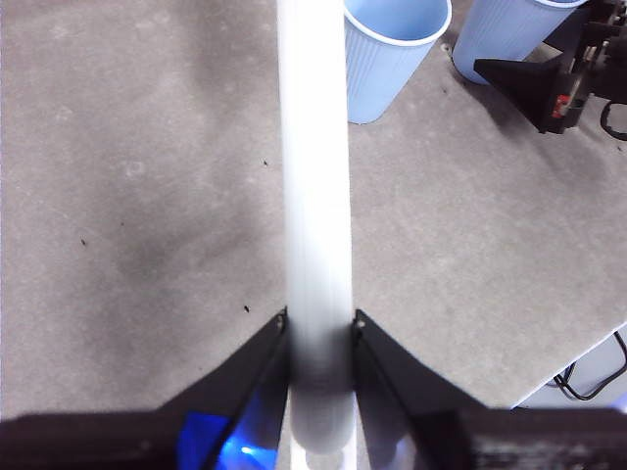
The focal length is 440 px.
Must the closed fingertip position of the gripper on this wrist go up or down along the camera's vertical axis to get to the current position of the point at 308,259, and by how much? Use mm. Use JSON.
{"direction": "up", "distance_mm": 21}

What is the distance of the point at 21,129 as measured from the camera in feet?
1.113

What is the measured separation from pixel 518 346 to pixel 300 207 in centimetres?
29.4

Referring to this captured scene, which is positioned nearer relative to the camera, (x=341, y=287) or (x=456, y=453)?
(x=456, y=453)

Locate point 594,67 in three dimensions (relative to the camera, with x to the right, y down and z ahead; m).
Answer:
(0.206, -0.127, 0.336)

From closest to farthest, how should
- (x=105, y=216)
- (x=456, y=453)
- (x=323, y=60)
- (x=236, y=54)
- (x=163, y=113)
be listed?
1. (x=456, y=453)
2. (x=323, y=60)
3. (x=105, y=216)
4. (x=163, y=113)
5. (x=236, y=54)

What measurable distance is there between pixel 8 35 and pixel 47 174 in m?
0.140

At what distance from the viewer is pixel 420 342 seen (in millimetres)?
333

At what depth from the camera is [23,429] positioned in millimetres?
55

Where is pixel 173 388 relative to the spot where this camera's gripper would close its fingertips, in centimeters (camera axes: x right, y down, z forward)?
(-9.6, 7.3, 15.9)

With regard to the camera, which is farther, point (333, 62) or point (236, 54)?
point (236, 54)

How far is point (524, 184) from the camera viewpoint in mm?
403

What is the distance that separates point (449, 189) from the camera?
0.387 m

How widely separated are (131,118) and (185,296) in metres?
0.155

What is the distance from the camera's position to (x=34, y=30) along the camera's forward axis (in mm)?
374

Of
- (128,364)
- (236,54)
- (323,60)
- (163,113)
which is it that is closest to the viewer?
(323,60)

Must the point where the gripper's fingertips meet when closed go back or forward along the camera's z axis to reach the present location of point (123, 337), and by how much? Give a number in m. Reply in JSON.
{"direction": "forward", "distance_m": 0.165}

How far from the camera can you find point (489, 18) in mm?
368

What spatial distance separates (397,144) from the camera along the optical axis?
395 mm

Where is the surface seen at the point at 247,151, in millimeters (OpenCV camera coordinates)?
(-61, -70, 366)

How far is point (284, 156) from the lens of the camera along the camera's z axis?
12.1cm

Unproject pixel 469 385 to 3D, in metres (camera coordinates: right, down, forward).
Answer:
(0.109, 0.110, 0.328)

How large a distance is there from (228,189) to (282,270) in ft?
0.257

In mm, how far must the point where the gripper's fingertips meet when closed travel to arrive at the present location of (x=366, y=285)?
212

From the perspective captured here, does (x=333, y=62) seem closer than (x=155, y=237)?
Yes

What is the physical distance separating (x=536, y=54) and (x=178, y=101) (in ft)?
1.193
